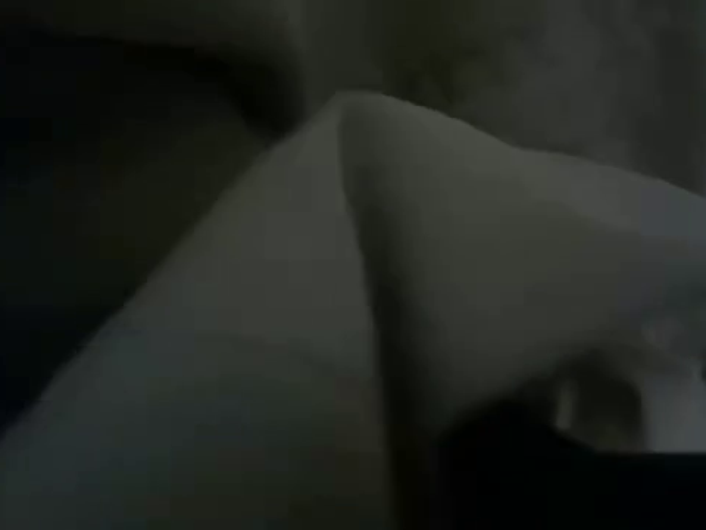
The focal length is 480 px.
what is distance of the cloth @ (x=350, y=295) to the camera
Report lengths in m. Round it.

0.09 metres.

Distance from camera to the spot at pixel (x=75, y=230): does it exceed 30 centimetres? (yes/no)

no

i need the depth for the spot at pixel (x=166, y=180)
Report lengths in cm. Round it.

The spot at pixel (x=166, y=180) sits about 12 centimetres away.

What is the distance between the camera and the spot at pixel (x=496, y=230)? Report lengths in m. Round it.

I'd estimate 0.11 metres.

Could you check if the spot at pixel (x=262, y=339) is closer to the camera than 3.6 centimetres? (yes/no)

no

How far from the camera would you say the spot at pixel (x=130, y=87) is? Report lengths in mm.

Estimated at 121 millimetres.

